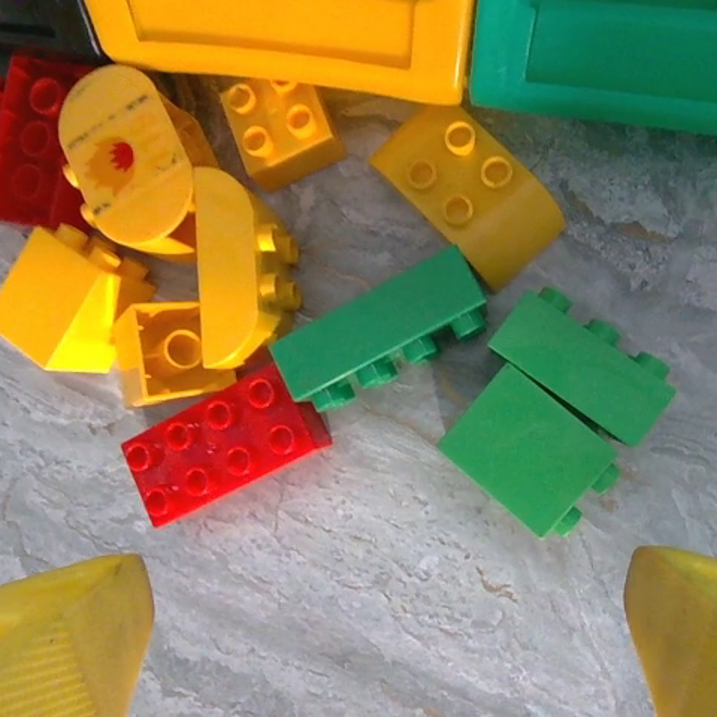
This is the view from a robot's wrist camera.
How wide must the gripper open to fit around the red brick seen at (223, 442)? (in centimeters) -> 3.2 cm.
What's the distance between the red brick seen at (223, 442) and the yellow bin seen at (293, 38)? (in centimeters) -> 12.7 cm.
